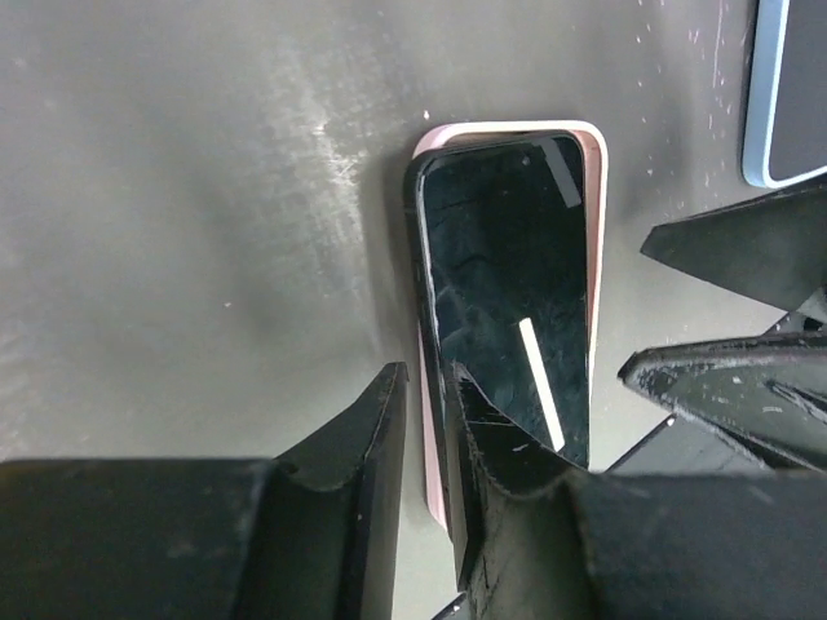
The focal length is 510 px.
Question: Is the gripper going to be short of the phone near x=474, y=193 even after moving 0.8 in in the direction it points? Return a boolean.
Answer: true

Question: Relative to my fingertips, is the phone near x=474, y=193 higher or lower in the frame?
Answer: higher

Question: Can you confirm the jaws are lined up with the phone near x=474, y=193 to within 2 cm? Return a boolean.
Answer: false

